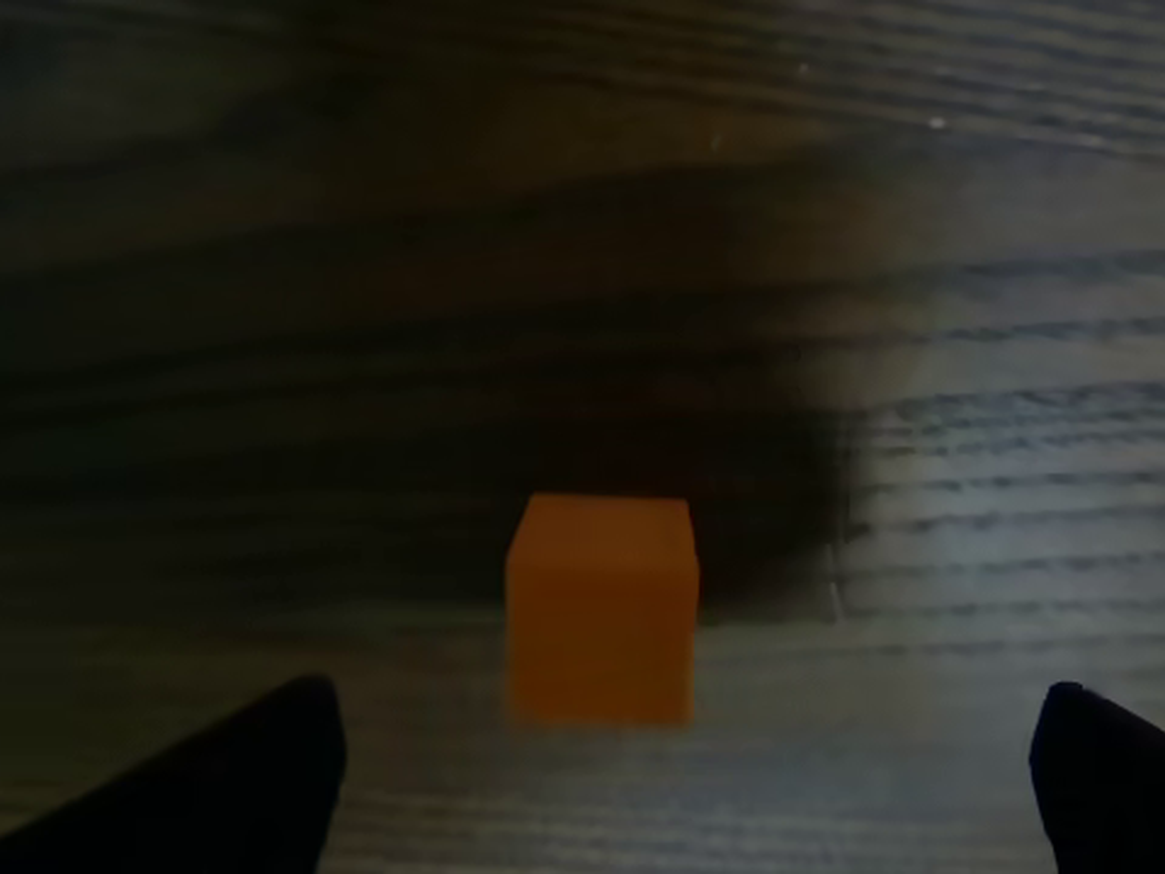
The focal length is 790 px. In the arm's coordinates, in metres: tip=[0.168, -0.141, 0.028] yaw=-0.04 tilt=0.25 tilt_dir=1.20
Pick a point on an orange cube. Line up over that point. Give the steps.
Orange cube: pixel (603, 605)
Where the gripper would land: (676, 692)
Error right in the image ≈ -0.009 m
Error up in the image ≈ 0.012 m
Image right, in the arm's axes = (cos(yaw), sin(yaw)) = (cos(-0.04), sin(-0.04)) = (0.999, -0.040)
Image up, in the arm's axes = (-sin(yaw), cos(yaw)) = (0.040, 0.999)
Move = error right × image right + error up × image up = -0.009 × (0.999, -0.040) + 0.012 × (0.040, 0.999) = (-0.009, 0.012) m
Goal = tip + move = (0.168, -0.141) + (-0.009, 0.012) = (0.159, -0.129) m
Distance to move = √((-0.009)² + 0.012²) = 0.015 m
Lined up before moving (within 0.02 m)? 0.015 < 0.02, so yes
